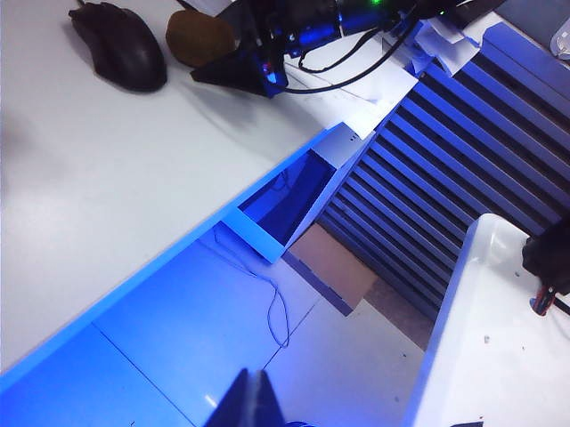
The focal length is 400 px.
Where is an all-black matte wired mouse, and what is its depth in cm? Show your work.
Position in the image: (123, 46)
Endpoints: (92, 57), (149, 30)
Size in the image = √((149 − 92)² + (57 − 30)²) = 63 px
Physical size ≈ 5.9 cm
Depth = focal length × physical size ÷ size in the image = 400 × 5.9 ÷ 63 = 37.5 cm
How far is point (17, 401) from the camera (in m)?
0.781
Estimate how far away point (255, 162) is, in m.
0.390
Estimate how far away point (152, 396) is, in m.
0.875
